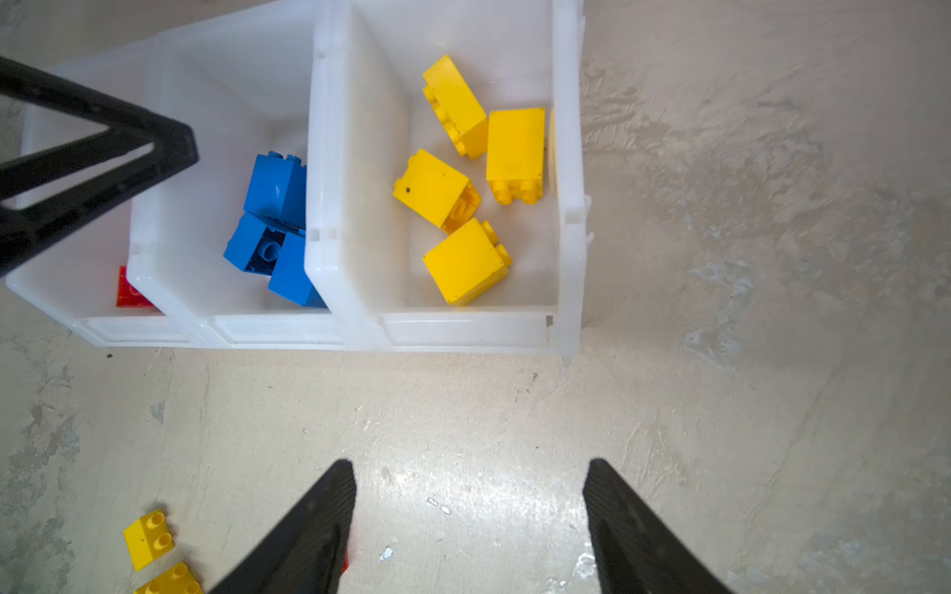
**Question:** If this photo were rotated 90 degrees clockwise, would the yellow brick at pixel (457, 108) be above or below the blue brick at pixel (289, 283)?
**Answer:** below

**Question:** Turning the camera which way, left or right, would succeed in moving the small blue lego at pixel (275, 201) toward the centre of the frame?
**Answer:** left

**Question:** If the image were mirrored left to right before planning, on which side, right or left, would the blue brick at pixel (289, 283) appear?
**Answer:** right

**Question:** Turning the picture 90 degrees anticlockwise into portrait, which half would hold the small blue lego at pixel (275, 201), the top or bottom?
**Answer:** bottom

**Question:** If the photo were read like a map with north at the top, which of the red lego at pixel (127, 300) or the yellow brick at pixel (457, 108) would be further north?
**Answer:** the yellow brick

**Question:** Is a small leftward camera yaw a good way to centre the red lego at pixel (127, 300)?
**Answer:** yes

